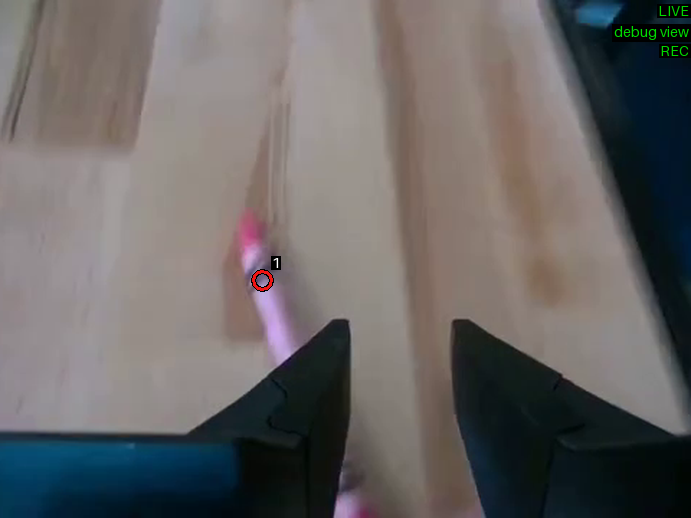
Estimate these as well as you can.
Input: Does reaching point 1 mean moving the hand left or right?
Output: left
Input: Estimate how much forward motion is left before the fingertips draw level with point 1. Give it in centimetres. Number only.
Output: 3.6
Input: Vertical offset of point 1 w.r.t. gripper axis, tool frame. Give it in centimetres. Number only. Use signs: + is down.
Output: -0.1
